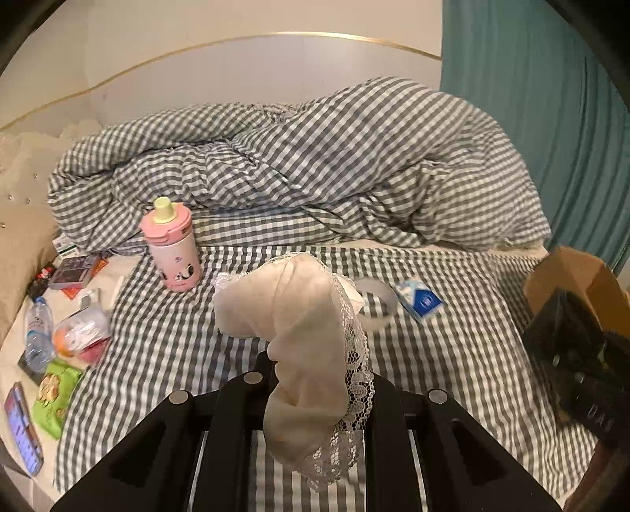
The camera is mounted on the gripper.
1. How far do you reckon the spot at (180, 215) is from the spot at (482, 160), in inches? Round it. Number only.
23
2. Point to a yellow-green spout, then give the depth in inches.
(165, 210), 12 inches
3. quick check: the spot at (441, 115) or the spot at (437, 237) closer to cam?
spot at (441, 115)
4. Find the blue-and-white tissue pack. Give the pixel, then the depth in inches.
(419, 297), 13 inches
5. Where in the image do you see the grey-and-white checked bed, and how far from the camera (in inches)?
(453, 354), 11 inches
